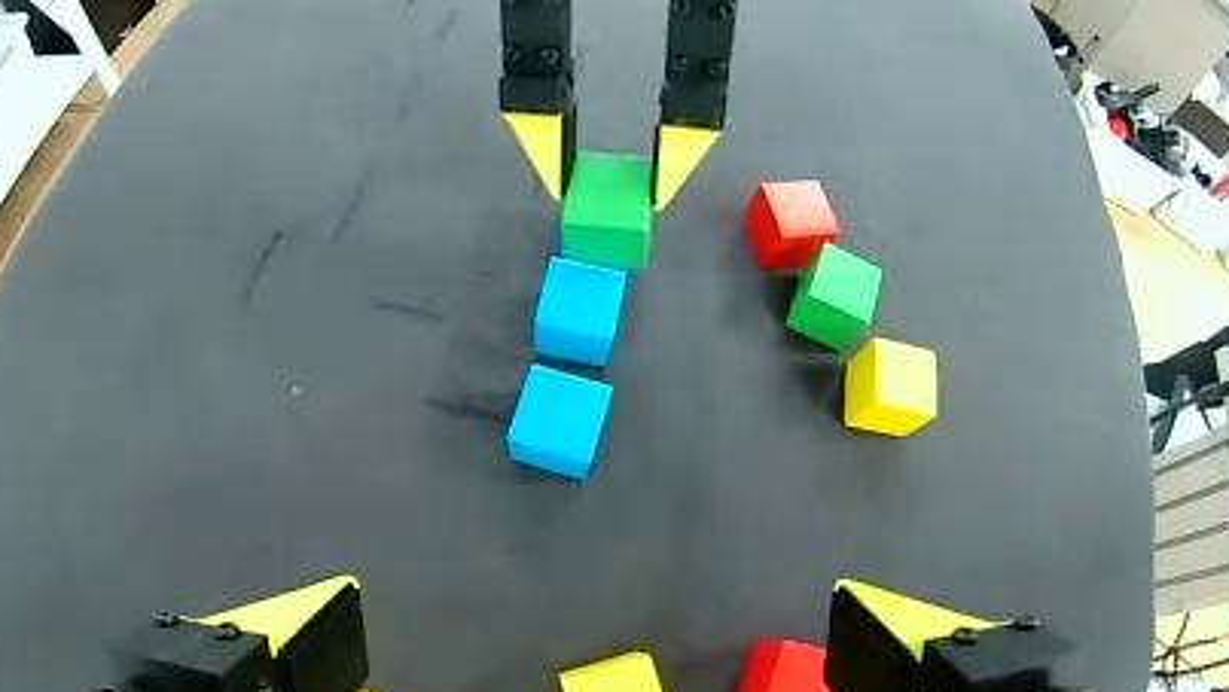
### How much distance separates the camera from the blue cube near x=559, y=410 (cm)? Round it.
Roughly 23 centimetres.

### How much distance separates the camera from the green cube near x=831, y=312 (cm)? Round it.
Roughly 26 centimetres.

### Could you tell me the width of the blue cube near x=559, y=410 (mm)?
It measures about 30 millimetres.

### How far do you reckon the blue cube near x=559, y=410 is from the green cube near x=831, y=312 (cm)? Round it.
About 12 centimetres.

